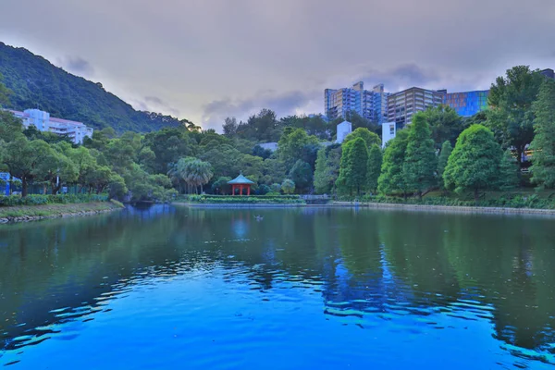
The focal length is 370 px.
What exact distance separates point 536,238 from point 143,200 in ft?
173

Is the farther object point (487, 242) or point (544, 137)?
point (544, 137)

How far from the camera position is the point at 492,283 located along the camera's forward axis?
8.72m

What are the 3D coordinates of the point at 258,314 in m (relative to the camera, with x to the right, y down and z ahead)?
(-0.34, 2.33, 6.69)

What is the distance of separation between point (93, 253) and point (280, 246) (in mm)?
6585

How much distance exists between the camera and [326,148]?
6894 cm

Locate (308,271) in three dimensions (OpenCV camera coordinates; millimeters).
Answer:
(833, 2326, 10047)

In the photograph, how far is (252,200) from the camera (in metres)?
49.4

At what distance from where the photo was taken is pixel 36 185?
4050cm

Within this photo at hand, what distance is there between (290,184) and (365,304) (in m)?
53.1

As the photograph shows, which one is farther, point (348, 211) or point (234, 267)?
point (348, 211)

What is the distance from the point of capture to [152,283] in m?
8.80

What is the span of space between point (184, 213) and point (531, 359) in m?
32.9

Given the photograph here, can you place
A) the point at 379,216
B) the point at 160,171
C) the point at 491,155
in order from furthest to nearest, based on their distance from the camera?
the point at 160,171 → the point at 491,155 → the point at 379,216

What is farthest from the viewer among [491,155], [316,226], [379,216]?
[491,155]

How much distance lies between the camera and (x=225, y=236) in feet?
58.5

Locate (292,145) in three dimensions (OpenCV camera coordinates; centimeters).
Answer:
(293, -756, 7181)

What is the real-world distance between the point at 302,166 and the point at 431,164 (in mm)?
26888

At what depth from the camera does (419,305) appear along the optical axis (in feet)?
23.5

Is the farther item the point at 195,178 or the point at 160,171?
the point at 160,171

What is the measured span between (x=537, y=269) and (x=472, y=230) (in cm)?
968

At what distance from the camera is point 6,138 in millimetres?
25625

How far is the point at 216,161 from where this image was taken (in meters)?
62.5
